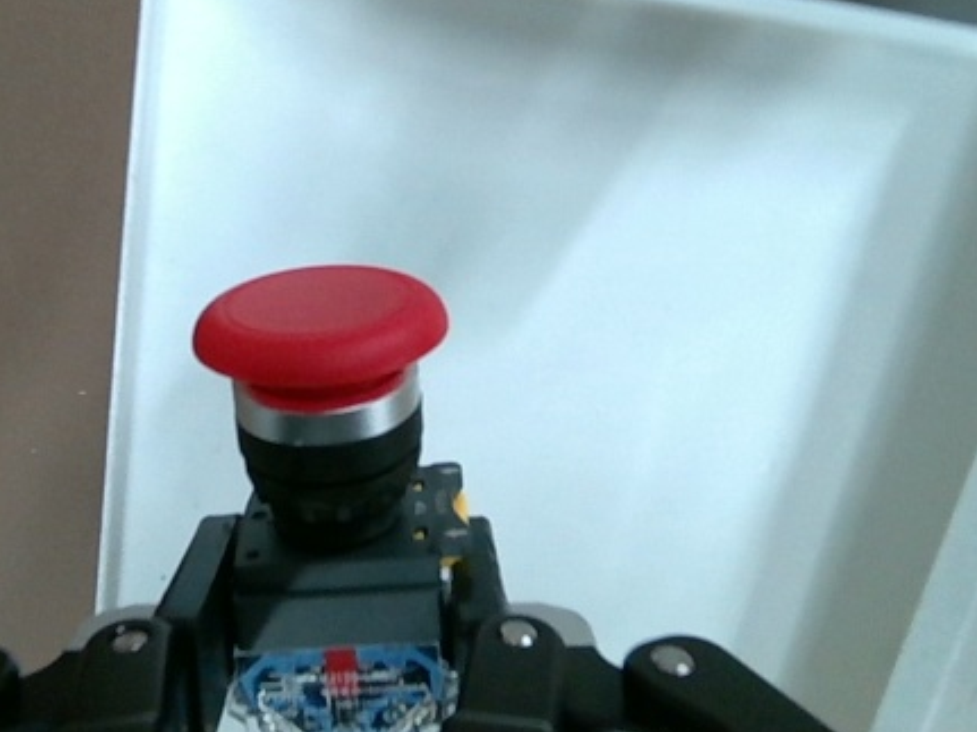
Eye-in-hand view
Let me know whether the red button at (x=323, y=338) exceeds 0.057 metres in width. (yes/no) No
